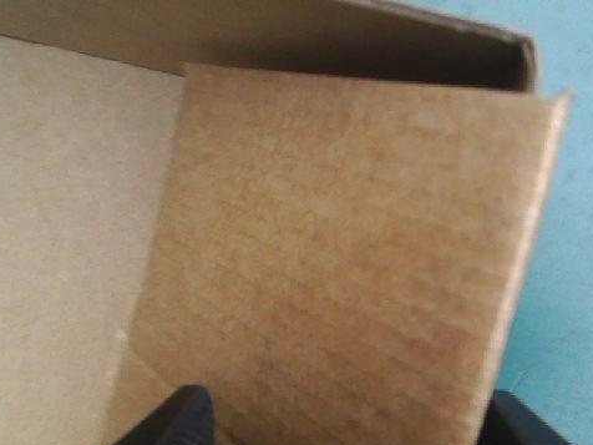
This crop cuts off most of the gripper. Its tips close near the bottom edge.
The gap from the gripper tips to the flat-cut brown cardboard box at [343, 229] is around 4 centimetres.
